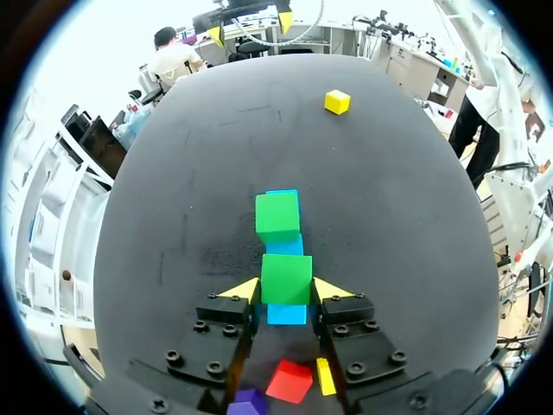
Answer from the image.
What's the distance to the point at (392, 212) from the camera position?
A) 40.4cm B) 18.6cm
B) 18.6cm
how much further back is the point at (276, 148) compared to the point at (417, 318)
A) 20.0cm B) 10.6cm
B) 10.6cm
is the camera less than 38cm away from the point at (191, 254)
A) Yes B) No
A) Yes
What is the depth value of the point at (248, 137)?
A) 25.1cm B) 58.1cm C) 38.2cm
A) 25.1cm
